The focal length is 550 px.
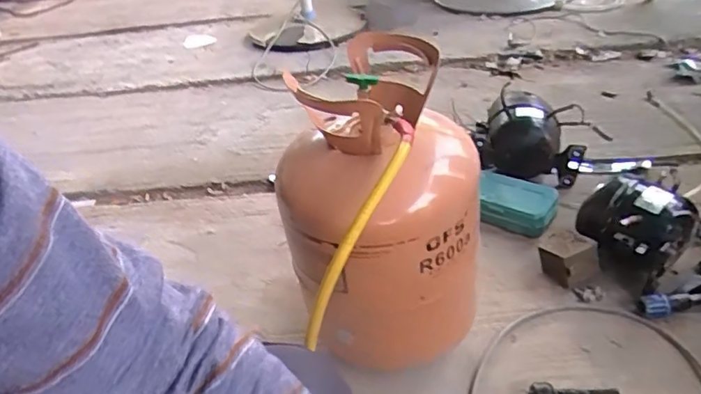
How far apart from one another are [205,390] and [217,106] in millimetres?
1405

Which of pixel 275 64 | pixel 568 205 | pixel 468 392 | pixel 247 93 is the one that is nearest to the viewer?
pixel 468 392

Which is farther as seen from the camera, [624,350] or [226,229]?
[226,229]

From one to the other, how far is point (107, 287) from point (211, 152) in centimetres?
111.3

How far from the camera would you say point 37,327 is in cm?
22.5

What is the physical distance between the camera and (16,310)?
21.8 centimetres

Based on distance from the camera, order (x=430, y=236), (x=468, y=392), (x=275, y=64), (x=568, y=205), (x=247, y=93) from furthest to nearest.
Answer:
(x=275, y=64), (x=247, y=93), (x=568, y=205), (x=468, y=392), (x=430, y=236)

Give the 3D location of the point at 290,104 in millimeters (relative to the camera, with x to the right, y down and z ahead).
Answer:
(-161, -252, 1485)

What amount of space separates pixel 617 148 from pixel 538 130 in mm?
254

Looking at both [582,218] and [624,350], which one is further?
[582,218]

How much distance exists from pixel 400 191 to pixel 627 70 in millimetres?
1161

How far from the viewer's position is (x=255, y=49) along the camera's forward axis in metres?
1.891

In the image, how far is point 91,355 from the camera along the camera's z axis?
247 mm

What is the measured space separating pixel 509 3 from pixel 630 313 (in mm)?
1355

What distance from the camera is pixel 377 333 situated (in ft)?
2.206

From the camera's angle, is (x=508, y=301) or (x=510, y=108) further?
(x=510, y=108)

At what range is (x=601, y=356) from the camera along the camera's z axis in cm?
73.2

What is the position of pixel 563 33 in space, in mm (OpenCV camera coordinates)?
(634, -487, 1635)

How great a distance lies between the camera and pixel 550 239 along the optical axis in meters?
0.861

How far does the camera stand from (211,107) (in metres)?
1.609

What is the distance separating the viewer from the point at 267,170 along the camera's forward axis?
1210 millimetres

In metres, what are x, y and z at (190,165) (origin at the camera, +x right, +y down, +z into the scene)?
(-0.374, -0.074, 1.284)

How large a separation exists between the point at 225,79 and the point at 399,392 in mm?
1261
